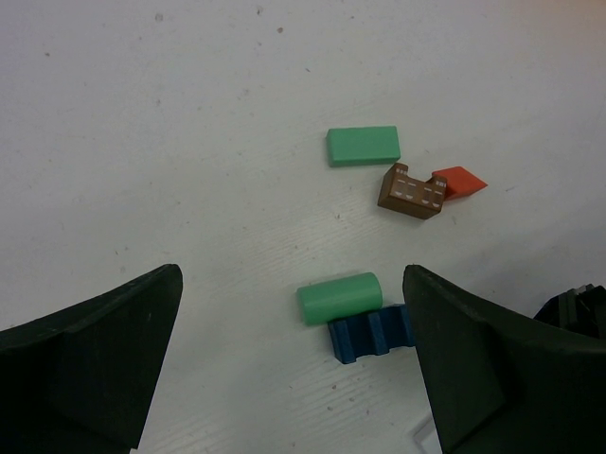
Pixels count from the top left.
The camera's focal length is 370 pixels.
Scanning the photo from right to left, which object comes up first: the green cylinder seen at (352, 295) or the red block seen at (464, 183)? The red block
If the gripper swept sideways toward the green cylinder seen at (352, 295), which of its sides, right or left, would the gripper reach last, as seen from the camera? Right
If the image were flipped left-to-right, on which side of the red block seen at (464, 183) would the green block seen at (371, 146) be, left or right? Right
